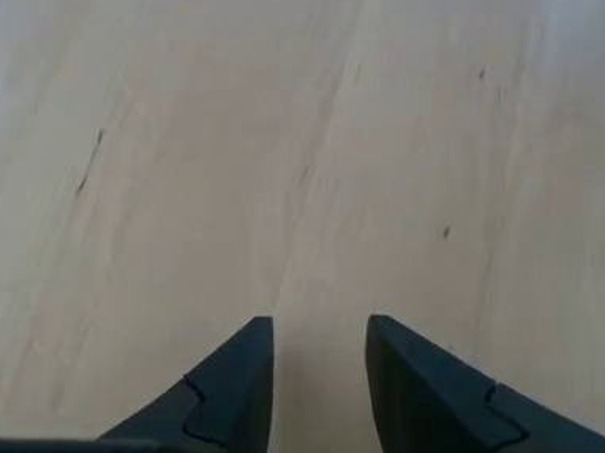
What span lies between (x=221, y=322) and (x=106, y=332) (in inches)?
1.23

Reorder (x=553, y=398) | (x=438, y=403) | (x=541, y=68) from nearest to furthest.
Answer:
1. (x=438, y=403)
2. (x=553, y=398)
3. (x=541, y=68)

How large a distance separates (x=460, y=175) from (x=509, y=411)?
81 millimetres

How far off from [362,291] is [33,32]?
0.476 feet

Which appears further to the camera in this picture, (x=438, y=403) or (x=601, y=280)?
(x=601, y=280)

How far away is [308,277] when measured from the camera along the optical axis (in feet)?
0.426

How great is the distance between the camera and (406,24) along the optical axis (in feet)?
0.514

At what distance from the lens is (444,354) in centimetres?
8.6

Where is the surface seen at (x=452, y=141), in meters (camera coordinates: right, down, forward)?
(0.039, -0.022, 0.141)

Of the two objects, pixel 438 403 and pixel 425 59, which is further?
pixel 425 59

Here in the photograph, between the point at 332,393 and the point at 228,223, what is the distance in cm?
5.2

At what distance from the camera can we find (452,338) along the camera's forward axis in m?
0.121

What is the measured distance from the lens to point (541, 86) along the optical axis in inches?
5.69

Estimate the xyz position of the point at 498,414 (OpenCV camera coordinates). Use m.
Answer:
(0.024, 0.024, 0.065)

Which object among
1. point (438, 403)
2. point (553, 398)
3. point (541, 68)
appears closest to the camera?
point (438, 403)

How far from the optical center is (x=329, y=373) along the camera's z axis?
12.0cm

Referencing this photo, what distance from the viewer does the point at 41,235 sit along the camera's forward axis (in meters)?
0.142

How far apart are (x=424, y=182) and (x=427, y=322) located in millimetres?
37

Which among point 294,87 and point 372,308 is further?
point 294,87

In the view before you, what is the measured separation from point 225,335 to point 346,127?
66 millimetres

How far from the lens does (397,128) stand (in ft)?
0.471

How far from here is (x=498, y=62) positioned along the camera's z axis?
0.488 ft

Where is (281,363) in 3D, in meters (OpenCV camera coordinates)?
(-0.005, 0.033, 0.122)
